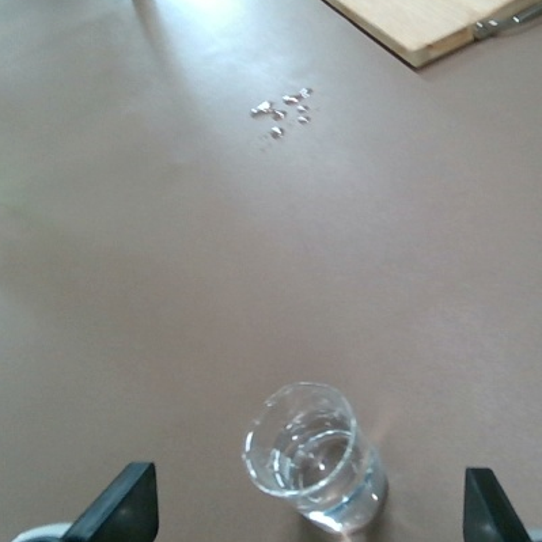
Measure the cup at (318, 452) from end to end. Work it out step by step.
Actual span ≈ 7.5 cm
Edges: (260, 415), (387, 495)
Span in the image = √((387 − 260)² + (495 − 415)²) = 150 px
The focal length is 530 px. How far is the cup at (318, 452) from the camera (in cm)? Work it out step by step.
Distance from the camera = focal length × actual span / span in the image = 530 × 7.5 / 150 = 26.5 cm
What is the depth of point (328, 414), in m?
0.26
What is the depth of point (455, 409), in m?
0.26
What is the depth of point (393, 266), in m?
0.33
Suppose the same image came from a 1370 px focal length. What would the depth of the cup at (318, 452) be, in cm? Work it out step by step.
Distance from the camera = focal length × actual span / span in the image = 1370 × 7.5 / 150 = 68.5 cm
